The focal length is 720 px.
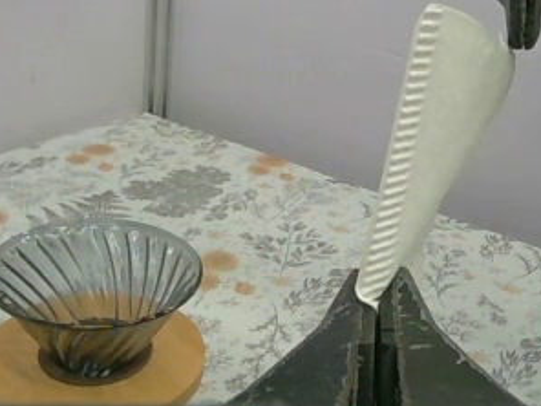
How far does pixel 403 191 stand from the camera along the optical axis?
0.444ft

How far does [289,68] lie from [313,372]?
36.75 inches

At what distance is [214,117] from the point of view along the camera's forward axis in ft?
3.592

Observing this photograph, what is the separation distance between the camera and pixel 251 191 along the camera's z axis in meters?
0.888

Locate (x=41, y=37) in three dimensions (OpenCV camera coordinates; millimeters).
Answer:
(-276, -203, 925)

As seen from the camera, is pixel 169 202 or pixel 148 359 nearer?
pixel 148 359

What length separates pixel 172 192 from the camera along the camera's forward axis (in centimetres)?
86.1

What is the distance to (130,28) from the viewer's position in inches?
41.40

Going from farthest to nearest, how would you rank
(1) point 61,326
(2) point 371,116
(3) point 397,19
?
(2) point 371,116, (3) point 397,19, (1) point 61,326

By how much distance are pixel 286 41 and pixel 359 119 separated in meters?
0.149

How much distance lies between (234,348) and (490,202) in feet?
1.456

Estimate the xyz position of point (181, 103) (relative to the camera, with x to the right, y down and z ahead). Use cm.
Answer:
(-13.0, -15.2, 111.9)

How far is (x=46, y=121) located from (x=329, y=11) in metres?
0.393

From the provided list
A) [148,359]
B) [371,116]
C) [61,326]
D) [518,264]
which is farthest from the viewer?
[371,116]

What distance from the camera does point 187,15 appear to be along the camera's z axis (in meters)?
1.064

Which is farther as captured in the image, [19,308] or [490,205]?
[490,205]

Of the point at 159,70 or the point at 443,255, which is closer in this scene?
the point at 443,255

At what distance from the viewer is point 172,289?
1.389 ft

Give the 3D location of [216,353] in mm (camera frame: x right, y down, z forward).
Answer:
(-42, 123, 600)

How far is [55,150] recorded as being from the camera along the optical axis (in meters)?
0.938

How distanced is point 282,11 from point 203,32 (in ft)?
0.449

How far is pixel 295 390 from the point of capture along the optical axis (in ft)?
0.277

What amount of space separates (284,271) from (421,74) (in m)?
0.598
